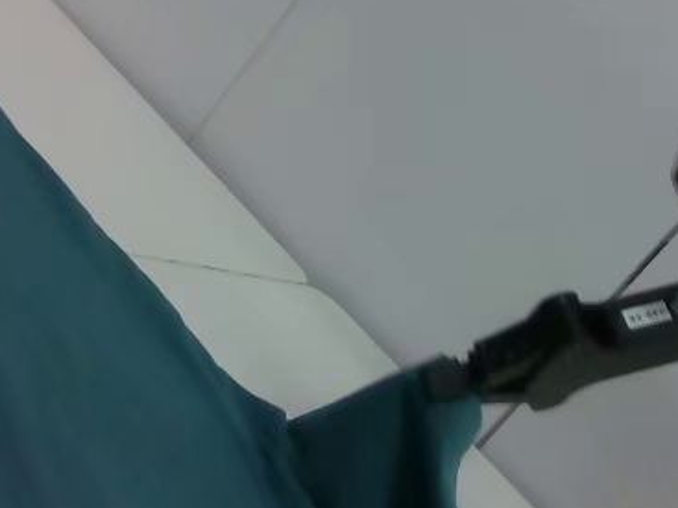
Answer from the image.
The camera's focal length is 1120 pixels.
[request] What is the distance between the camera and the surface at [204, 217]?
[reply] 87.1 cm
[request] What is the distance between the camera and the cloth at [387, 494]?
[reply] 55.7 cm
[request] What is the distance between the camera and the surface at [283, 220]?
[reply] 97.0 cm
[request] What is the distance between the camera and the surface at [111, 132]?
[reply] 87.5 cm
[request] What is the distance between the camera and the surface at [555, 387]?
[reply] 53.6 cm
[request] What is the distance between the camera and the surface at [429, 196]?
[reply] 91.0 cm
